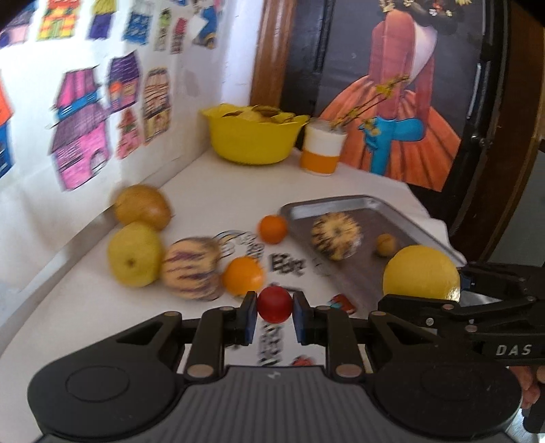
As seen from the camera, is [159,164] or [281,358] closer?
[281,358]

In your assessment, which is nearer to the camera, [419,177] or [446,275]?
[446,275]

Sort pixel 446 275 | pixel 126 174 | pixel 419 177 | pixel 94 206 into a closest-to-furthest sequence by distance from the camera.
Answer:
1. pixel 446 275
2. pixel 94 206
3. pixel 126 174
4. pixel 419 177

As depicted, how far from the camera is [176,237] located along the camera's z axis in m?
0.253

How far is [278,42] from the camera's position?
0.431 metres

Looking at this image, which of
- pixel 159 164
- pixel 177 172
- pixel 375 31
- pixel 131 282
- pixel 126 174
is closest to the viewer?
pixel 131 282

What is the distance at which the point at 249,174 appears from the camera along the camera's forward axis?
16.55 inches

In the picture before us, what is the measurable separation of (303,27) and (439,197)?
2.594ft

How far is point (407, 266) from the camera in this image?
16.4 centimetres

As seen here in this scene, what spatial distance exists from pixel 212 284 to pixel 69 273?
0.136m

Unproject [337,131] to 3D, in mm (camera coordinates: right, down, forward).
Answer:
(115, -194, 425)

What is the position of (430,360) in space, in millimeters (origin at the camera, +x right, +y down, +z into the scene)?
(44, 35, 56)

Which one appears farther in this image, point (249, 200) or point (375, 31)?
point (375, 31)

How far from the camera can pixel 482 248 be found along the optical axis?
67.6 cm

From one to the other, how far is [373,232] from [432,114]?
2.197ft

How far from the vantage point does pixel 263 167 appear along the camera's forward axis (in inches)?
17.84

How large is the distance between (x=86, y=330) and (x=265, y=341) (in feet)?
0.445

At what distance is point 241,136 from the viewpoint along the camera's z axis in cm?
39.3

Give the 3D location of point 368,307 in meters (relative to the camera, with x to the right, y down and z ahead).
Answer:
(0.081, 0.061, 0.202)

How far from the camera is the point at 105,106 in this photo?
17.3cm

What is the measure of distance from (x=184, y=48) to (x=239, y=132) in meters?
0.170

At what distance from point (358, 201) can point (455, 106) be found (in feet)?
2.294

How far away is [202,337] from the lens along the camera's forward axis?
0.249ft
